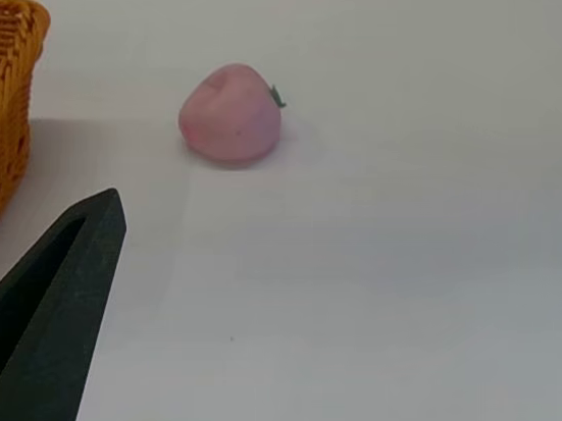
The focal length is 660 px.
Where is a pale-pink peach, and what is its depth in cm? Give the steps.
Position in the image: (230, 113)
Edge pixels: (195, 154), (269, 87)
Size in pixels = sqrt((269 - 195)^2 + (154 - 87)^2) = 100 px
Real size ≈ 6.3 cm
Depth = focal length * real size / size in pixels = 660 * 6.3 / 100 = 41.6 cm
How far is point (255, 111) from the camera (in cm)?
41.0
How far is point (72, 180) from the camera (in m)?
0.41
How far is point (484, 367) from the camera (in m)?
0.30
